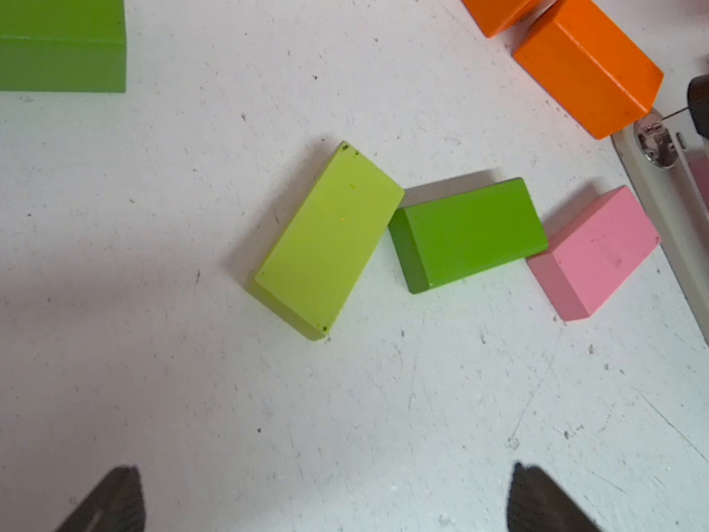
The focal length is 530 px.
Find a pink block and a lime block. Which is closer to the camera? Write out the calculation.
Pink block: pixel (593, 252), depth ≈ 21.7 cm
Lime block: pixel (327, 240), depth ≈ 17.7 cm
Compare the depths: 17.7 < 21.7
Closer: lime block
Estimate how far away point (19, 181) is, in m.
0.163
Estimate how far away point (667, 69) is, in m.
0.297
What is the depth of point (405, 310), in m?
0.196
